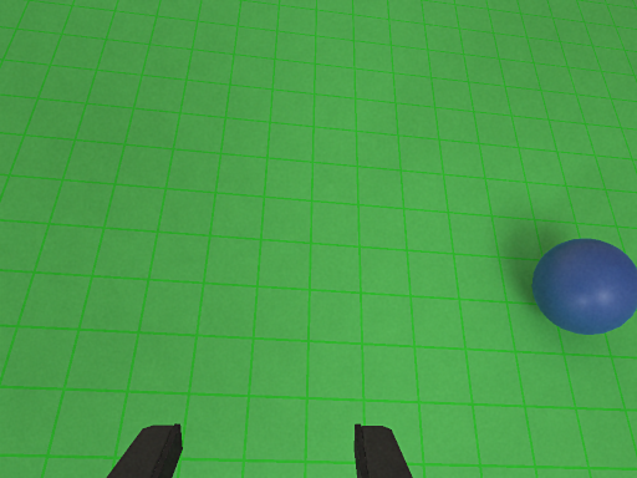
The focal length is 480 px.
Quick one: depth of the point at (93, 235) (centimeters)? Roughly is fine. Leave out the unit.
20
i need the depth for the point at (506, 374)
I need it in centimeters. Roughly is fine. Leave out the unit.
20
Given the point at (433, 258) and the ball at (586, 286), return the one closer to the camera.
ball at (586, 286)
